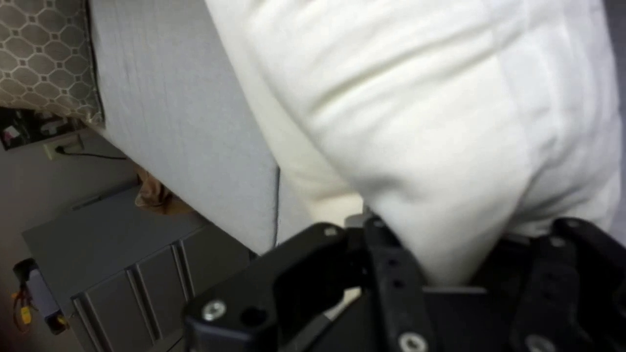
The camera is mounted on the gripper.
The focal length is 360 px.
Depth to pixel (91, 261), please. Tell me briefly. From where the picture was taken, pixel (91, 261) is about 1243 mm away.
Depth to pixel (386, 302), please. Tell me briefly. From where the picture was taken, pixel (386, 302) is about 81 mm away.
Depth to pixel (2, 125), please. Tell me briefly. From where the picture was taken, pixel (2, 125) is about 1393 mm away.
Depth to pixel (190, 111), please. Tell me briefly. From where the picture was taken, pixel (190, 111) is about 613 mm away.
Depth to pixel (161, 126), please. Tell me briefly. From where the picture was taken, pixel (161, 126) is about 715 mm away.
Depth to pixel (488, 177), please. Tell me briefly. From where the picture was taken, pixel (488, 177) is about 106 mm away.
